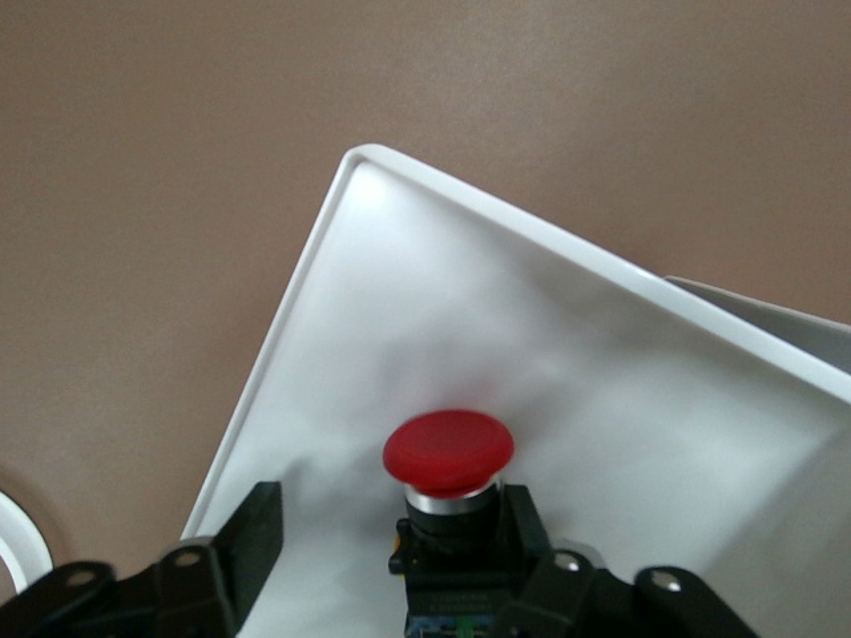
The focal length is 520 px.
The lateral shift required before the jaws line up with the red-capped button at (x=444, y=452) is 1.5 cm to the right.
